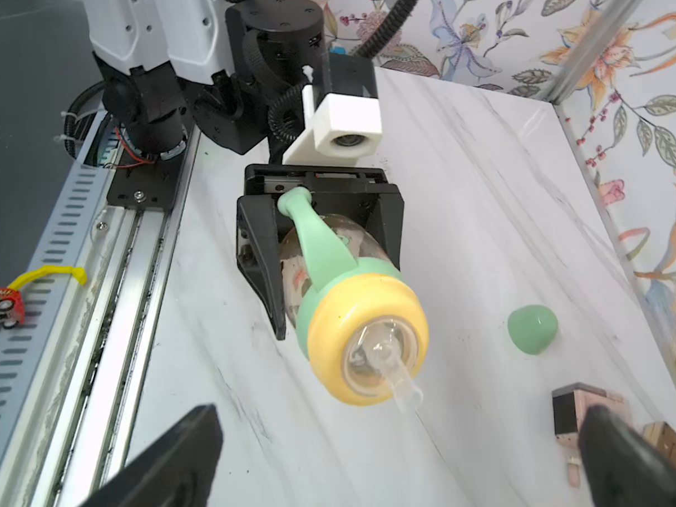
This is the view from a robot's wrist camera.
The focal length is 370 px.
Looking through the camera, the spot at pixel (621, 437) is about 75 millimeters away.
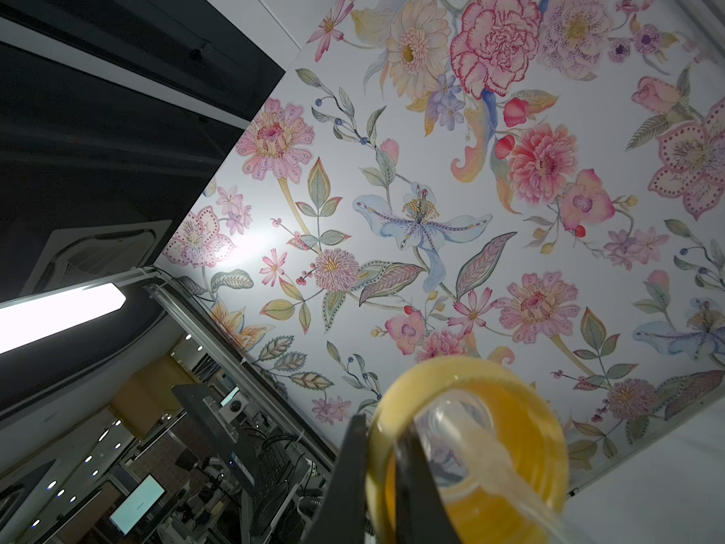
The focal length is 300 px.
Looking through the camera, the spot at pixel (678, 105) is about 464 millimeters away.
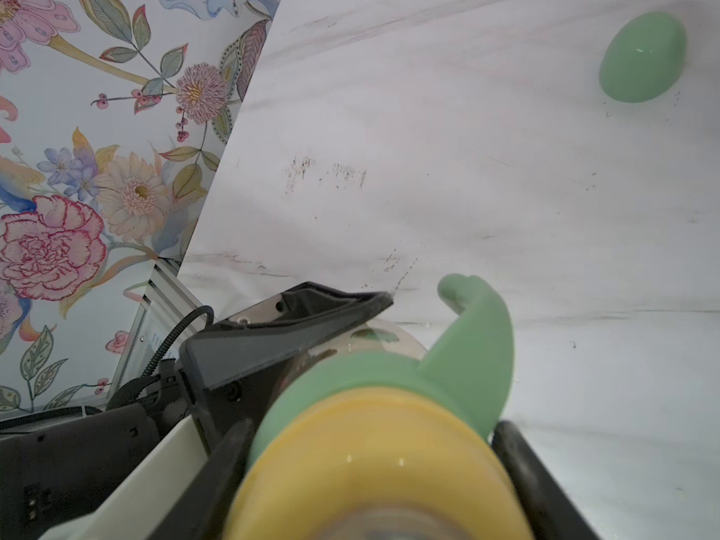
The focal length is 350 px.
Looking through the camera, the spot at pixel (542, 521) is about 70 millimeters away.
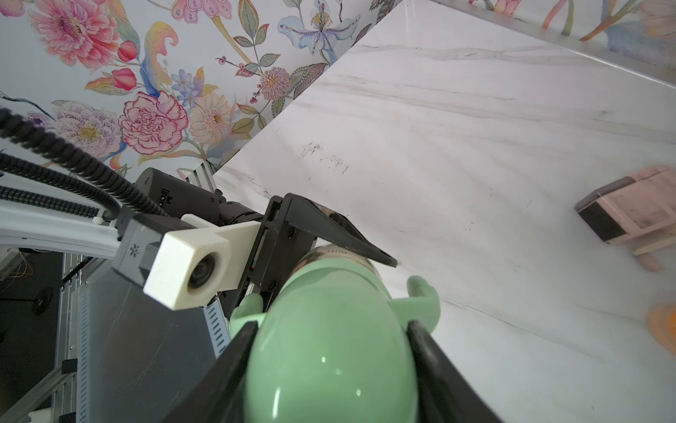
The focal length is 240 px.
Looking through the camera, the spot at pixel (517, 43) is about 457 millimeters away.
